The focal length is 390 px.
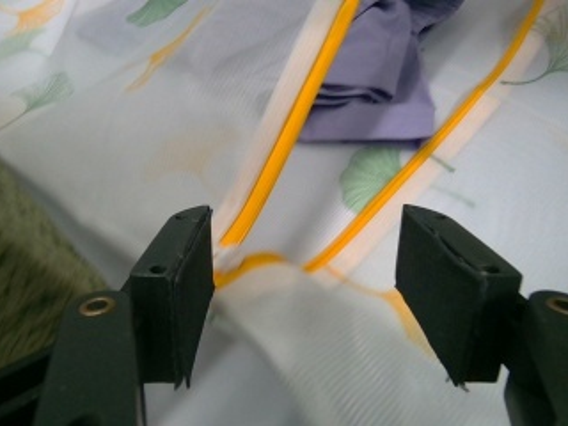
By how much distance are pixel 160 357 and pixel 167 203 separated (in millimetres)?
123

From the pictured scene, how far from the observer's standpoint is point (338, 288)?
0.158 m

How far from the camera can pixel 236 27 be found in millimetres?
265

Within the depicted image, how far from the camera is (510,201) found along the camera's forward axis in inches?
7.09

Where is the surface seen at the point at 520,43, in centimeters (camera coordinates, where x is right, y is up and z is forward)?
(14.3, 10.3, 23.8)

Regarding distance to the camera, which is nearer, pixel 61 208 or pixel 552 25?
pixel 61 208

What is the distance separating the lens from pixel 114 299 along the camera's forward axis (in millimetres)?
67

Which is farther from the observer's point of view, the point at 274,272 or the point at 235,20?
the point at 235,20

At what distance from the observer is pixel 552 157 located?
0.630 feet

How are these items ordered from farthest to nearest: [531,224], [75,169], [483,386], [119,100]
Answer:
1. [119,100]
2. [75,169]
3. [531,224]
4. [483,386]

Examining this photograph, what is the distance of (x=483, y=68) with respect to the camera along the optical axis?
0.749 ft

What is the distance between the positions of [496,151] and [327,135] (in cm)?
8.4

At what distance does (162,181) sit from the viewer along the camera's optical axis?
0.193m

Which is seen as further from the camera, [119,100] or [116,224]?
[119,100]

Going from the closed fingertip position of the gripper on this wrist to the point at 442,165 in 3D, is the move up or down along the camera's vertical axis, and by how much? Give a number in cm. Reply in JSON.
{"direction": "up", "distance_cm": 3.1}

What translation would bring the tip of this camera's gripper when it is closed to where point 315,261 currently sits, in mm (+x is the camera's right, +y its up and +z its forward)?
(9, -13, 52)

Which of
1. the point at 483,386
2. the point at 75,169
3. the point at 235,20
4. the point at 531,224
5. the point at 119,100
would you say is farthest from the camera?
the point at 235,20

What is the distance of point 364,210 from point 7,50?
272 mm

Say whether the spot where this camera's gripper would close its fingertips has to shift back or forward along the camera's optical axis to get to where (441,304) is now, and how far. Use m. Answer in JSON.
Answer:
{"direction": "back", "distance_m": 0.032}

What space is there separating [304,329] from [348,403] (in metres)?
0.030

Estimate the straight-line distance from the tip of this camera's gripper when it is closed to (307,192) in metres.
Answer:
0.075

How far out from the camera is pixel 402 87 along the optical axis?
0.684 feet

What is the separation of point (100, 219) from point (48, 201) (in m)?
0.032

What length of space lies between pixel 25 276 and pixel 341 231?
0.122 meters

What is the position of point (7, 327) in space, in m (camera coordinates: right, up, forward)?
(-0.069, -0.029, 0.092)

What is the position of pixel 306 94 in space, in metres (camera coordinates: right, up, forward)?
(0.007, 0.040, 0.130)

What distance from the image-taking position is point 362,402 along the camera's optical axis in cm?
13.6
